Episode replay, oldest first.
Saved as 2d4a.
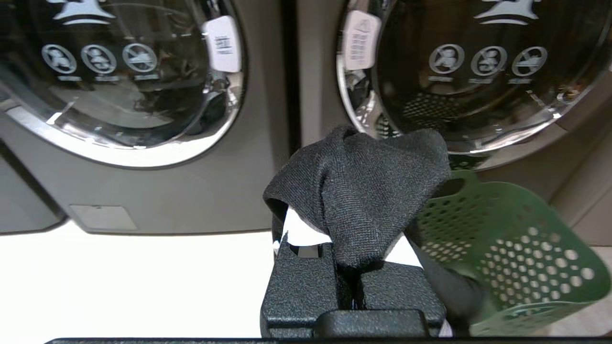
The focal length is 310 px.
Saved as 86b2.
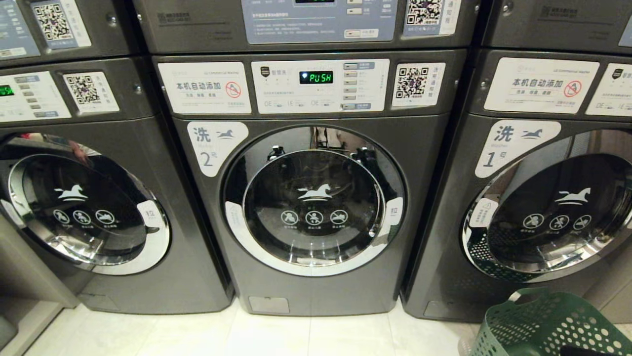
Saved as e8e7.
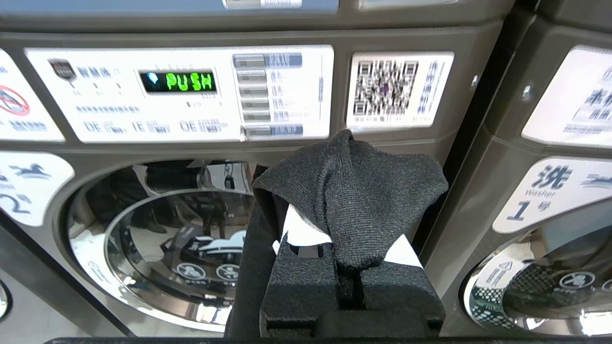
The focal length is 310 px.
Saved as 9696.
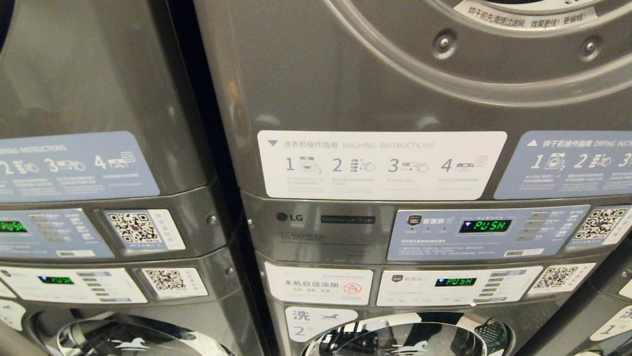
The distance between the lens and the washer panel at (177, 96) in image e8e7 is 305 millimetres.
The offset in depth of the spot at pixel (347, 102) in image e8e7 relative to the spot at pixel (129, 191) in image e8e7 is -95 millimetres.
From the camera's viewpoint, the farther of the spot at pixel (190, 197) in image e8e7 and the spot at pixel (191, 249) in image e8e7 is the spot at pixel (191, 249) in image e8e7.
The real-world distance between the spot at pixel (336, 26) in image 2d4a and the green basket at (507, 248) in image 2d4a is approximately 625 millimetres.
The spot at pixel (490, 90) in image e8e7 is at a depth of 365 millimetres.
